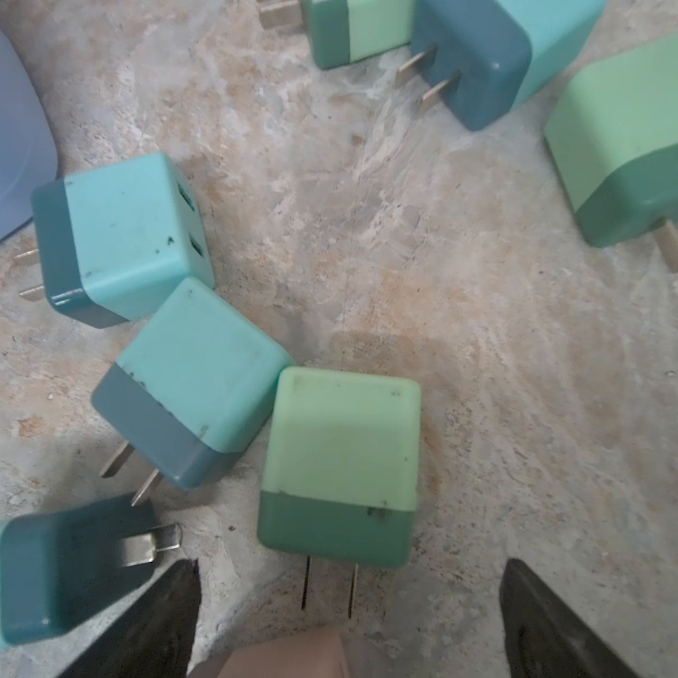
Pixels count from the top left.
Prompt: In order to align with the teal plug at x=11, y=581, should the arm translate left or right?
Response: left

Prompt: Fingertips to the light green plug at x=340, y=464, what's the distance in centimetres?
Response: 2.7 cm

